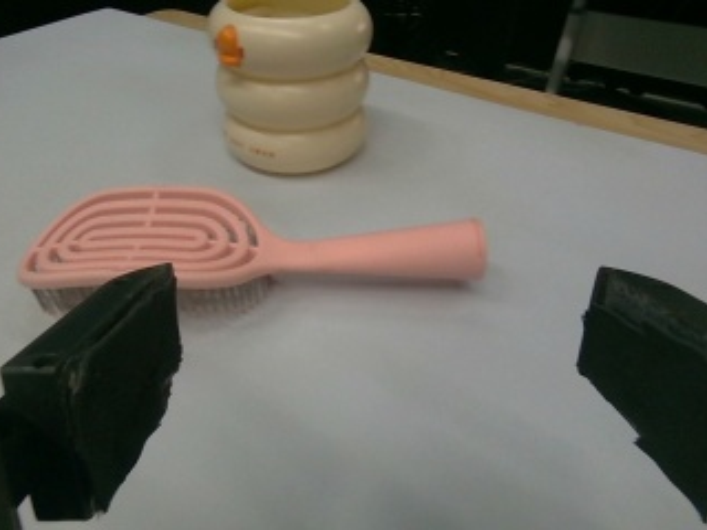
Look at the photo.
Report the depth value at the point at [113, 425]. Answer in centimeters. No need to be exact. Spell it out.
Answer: seven centimetres
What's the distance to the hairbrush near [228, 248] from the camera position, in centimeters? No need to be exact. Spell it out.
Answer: twenty-three centimetres
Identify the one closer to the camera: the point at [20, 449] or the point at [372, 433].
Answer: the point at [20, 449]
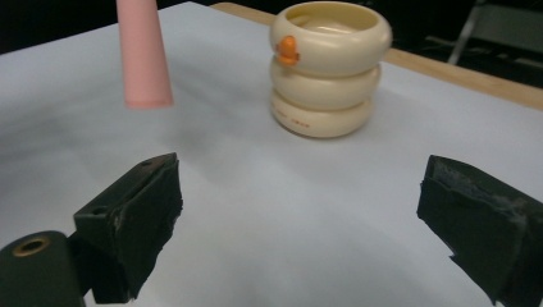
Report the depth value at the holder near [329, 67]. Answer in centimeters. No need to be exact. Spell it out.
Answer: twenty-one centimetres
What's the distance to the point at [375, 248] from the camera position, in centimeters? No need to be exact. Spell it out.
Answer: nineteen centimetres
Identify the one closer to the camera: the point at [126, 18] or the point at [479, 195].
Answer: the point at [479, 195]
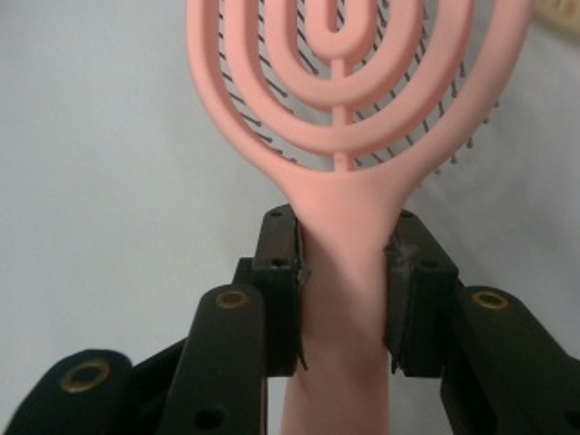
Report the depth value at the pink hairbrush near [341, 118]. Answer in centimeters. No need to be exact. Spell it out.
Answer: seven centimetres
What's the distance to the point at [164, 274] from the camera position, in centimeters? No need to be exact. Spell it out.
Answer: sixteen centimetres
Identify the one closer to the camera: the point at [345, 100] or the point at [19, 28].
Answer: the point at [345, 100]
